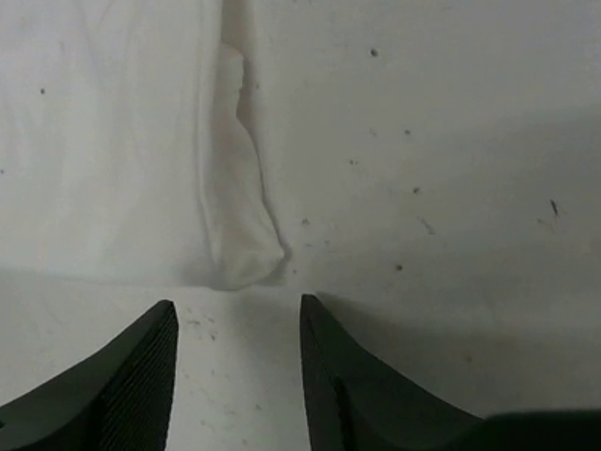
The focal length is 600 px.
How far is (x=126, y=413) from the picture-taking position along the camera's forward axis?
9.2 centimetres

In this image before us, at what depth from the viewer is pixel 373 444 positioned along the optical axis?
6.5 cm

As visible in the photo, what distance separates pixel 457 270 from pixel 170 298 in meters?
0.099

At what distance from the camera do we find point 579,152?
10.8cm

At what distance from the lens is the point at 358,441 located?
0.071 m

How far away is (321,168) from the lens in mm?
143

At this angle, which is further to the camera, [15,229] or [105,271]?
[15,229]

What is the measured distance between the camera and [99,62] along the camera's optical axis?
19.3 cm

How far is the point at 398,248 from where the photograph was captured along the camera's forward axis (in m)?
0.134

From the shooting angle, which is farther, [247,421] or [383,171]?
[247,421]

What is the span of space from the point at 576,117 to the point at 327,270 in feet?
0.212

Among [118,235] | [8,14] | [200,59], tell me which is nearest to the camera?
[200,59]

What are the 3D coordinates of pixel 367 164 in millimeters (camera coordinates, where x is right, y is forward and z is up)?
(15, 135, 14)

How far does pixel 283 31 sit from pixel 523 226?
71 mm

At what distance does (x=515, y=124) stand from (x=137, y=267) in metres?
0.131

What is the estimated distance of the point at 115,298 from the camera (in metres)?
0.209

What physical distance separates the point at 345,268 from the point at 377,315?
0.013 metres

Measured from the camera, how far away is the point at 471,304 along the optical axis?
12.5cm

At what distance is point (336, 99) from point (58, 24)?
4.85 inches

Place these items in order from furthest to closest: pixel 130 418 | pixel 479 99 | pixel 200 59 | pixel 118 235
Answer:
pixel 118 235 > pixel 200 59 > pixel 479 99 > pixel 130 418

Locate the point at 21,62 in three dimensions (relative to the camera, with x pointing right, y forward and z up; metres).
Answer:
(-0.109, 0.226, 0.064)

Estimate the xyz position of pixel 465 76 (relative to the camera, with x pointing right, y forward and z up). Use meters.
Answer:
(0.032, 0.118, 0.029)

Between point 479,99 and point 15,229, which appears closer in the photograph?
point 479,99
